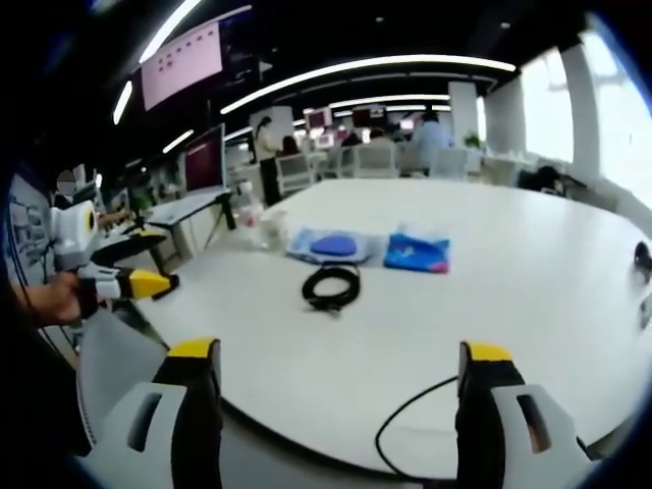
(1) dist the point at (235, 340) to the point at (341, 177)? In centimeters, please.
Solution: 278.3 cm
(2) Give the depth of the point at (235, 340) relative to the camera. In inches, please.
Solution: Depth: 11.4 in.
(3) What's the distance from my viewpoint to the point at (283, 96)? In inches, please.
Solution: 177.7 in.
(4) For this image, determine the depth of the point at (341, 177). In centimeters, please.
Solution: 283.2 cm, roughly.
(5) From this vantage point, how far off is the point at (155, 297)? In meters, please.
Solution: It's about 0.396 m away.
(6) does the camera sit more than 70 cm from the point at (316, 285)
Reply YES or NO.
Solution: NO
